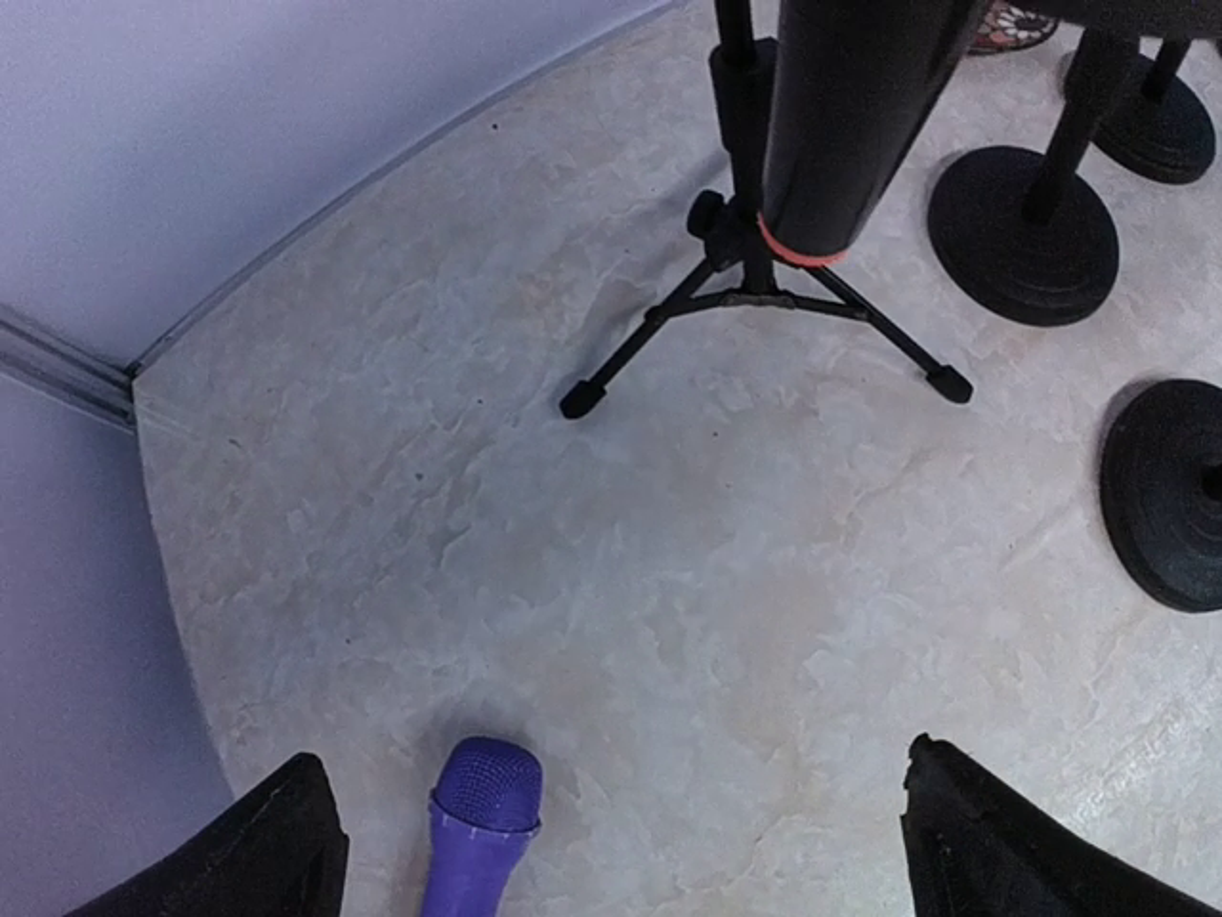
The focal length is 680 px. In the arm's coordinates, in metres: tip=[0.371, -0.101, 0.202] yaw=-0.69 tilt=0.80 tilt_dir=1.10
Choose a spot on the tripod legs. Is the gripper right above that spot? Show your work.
Tripod legs: pixel (634, 348)
Where the gripper would land: (719, 713)
Offset right in the image ≈ -0.027 m
Offset up in the image ≈ 0.160 m
Image right, in the arm's axes = (cos(yaw), sin(yaw)) = (cos(-0.69), sin(-0.69)) = (0.771, -0.637)
Image up, in the arm's axes = (-sin(yaw), cos(yaw)) = (0.637, 0.771)
Move = offset right * image right + offset up * image up = -0.027 * (0.771, -0.637) + 0.160 * (0.637, 0.771) = (0.081, 0.141) m
Target = tip + move = (0.371, -0.101) + (0.081, 0.141) = (0.452, 0.040) m
Distance to move = sqrt(0.081^2 + 0.141^2) = 0.163 m
Lined up (within 0.02 m)? 0.163 >= 0.02, so no
